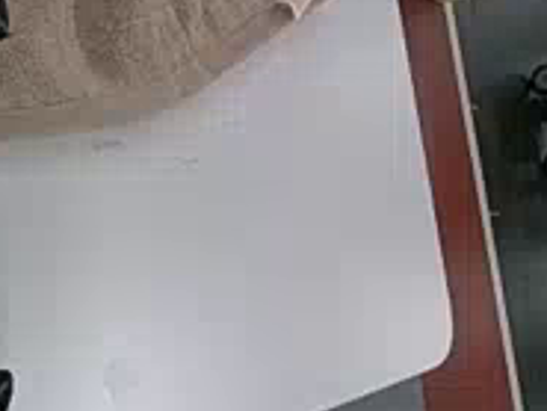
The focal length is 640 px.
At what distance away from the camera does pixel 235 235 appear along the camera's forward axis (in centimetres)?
32.8

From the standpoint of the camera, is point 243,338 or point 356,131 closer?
point 243,338

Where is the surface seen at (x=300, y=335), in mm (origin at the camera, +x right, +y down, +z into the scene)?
(14, 71, 354)

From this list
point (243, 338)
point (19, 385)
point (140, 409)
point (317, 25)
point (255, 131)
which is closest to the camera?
point (19, 385)

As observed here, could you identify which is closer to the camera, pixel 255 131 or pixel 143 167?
pixel 143 167

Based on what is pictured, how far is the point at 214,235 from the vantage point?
1.034 ft

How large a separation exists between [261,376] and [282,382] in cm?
1.7

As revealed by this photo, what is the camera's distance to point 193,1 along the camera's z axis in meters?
0.32

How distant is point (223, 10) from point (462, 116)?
281.0 centimetres

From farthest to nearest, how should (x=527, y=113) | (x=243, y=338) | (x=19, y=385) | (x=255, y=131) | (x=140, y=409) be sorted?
(x=527, y=113) → (x=255, y=131) → (x=243, y=338) → (x=140, y=409) → (x=19, y=385)

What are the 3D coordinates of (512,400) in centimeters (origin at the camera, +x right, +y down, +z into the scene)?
(105.2, 86.0, 283.5)

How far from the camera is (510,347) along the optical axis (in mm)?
2923

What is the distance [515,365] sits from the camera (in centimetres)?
295.2

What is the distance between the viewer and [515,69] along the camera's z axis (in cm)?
387.3

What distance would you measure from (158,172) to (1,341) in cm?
10.4

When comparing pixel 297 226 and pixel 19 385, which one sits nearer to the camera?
pixel 19 385

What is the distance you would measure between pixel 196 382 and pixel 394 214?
0.23m

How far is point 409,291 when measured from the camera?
18.19 inches

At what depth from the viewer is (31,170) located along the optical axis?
0.24m

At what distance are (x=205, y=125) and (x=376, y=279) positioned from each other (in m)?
0.17

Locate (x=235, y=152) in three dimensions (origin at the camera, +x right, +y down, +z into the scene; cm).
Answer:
(-2.1, -2.8, 34.0)

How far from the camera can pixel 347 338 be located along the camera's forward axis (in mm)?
390

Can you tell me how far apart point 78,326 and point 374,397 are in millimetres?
1792
